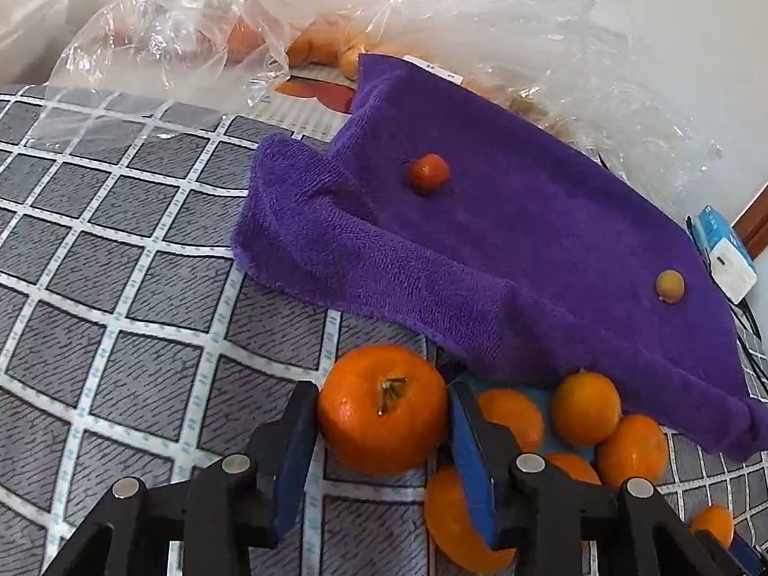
[request] If a flash went off at the camera, which object would its light reach first, the large orange @ (382,416) or the small red fruit @ (430,171)?
[reply] the large orange
[request] Judging sizes from this photo as if everything were the same distance away, would you overestimate or underestimate the size of the small red fruit @ (430,171) relative to the large orange @ (382,416)?
[reply] underestimate
[request] Suppose the lens faces north horizontally: is the purple towel @ (530,266) more to the west or east of the image centre?
[reply] east
